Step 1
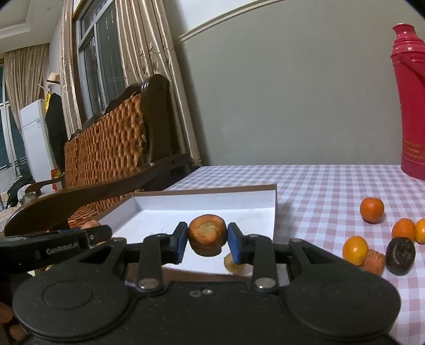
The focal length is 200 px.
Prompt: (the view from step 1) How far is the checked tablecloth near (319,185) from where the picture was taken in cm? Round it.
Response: 38 cm

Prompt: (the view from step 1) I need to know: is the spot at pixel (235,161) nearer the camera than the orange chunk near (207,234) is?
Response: no

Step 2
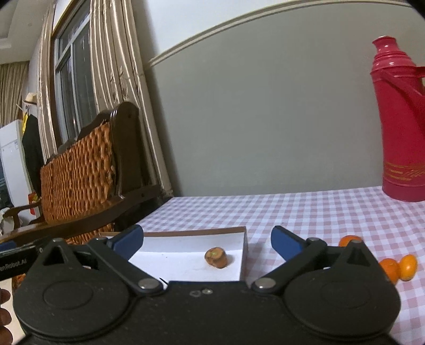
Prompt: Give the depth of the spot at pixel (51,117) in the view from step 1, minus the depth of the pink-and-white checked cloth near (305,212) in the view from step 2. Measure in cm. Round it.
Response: 122 cm

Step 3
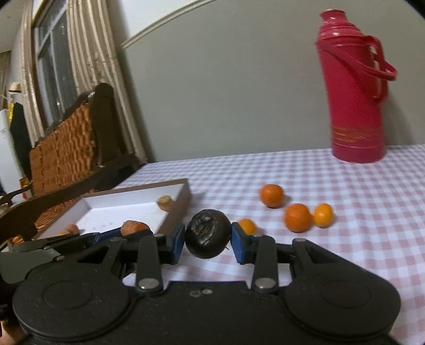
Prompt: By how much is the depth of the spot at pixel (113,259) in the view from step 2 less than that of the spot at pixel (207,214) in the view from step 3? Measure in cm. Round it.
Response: 7 cm

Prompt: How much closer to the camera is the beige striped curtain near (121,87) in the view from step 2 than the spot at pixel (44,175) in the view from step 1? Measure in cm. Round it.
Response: 136 cm

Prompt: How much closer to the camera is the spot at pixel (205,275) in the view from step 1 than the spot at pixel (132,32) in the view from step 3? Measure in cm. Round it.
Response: 47 cm

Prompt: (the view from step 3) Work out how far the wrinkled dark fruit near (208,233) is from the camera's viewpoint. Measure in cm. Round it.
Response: 13 cm

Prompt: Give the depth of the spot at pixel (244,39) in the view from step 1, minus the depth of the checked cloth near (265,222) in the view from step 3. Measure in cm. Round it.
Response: 25 cm

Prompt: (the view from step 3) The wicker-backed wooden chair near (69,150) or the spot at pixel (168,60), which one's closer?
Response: the spot at pixel (168,60)

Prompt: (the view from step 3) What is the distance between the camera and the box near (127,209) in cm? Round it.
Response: 43 cm

